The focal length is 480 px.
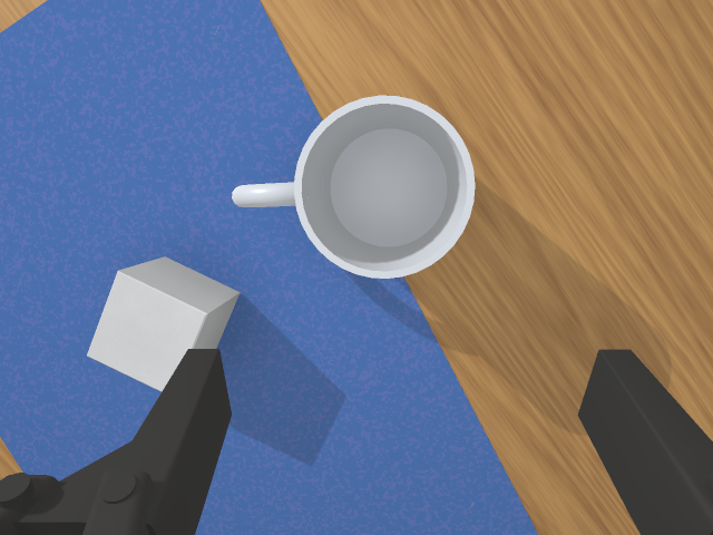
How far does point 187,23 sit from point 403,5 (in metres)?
0.118

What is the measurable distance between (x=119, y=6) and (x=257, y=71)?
85 mm

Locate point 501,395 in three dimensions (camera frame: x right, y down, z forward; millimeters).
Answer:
(86, 75, 281)

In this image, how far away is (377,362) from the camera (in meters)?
0.283

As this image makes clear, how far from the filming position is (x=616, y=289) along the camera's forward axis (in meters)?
0.264

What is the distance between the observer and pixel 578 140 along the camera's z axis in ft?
0.831

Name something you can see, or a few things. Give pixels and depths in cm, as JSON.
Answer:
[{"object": "cube", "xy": [159, 319], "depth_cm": 23.8}, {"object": "mug", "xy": [378, 187], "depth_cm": 26.2}]

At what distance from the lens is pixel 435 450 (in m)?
0.289

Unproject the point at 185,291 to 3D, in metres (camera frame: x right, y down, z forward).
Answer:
(-0.089, 0.013, 0.249)

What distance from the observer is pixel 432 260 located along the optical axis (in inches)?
7.41

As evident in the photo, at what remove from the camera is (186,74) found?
26.5 centimetres

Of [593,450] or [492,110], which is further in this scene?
[593,450]

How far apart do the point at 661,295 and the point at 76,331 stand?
1.137ft

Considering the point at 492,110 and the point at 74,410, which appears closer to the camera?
the point at 492,110

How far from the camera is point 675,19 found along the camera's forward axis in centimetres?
24.0

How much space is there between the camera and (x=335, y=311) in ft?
0.920

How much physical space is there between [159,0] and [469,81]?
17.4 cm

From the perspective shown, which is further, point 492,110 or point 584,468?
point 584,468
